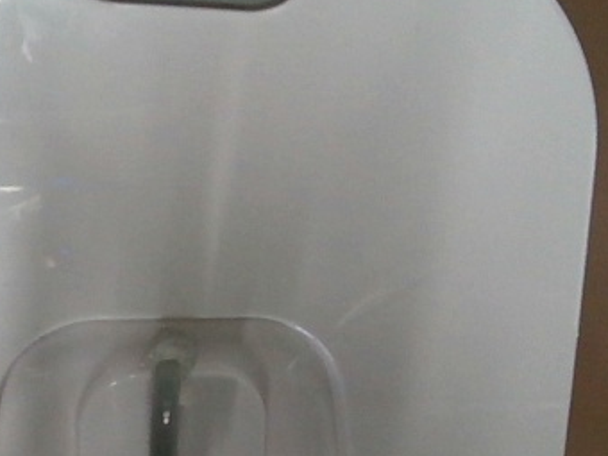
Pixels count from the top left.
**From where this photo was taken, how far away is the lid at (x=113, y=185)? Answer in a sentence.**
The depth is 16.6 cm.

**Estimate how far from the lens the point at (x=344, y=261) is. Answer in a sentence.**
I'd estimate 18.3 cm.

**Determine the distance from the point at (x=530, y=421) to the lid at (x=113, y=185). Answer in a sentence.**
I get 12.7 cm.

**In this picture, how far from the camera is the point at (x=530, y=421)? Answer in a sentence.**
It's about 19.3 cm away.

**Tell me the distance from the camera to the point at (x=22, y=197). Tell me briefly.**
About 16.2 cm from the camera.

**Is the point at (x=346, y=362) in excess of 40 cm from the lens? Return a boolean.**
False

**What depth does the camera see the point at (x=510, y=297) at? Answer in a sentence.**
The camera is 18.8 cm from the point at (x=510, y=297).

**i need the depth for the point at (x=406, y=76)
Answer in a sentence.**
It's 17.8 cm away.

